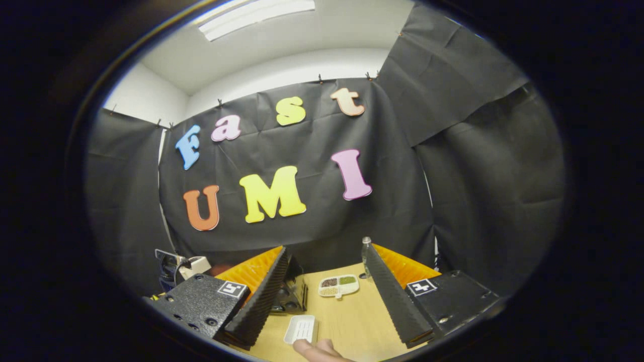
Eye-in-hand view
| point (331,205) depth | 872 millimetres |
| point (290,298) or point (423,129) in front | point (290,298) |
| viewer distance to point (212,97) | 1056 millimetres |
